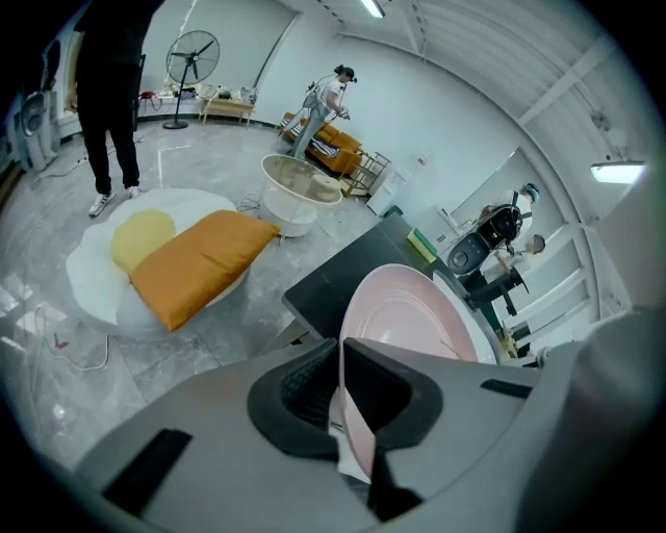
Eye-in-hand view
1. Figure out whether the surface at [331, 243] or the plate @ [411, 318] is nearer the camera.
the plate @ [411, 318]
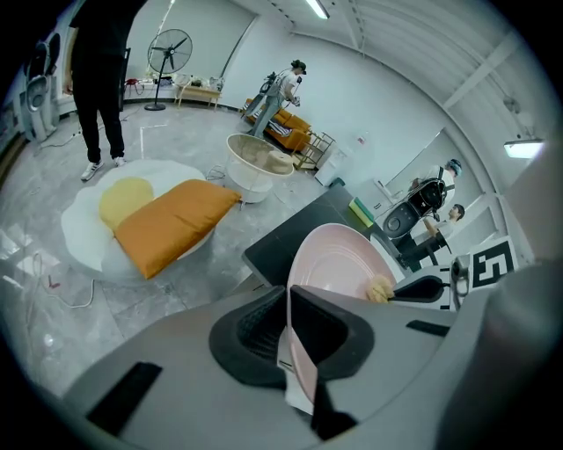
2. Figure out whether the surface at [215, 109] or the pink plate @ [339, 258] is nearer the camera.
the pink plate @ [339, 258]
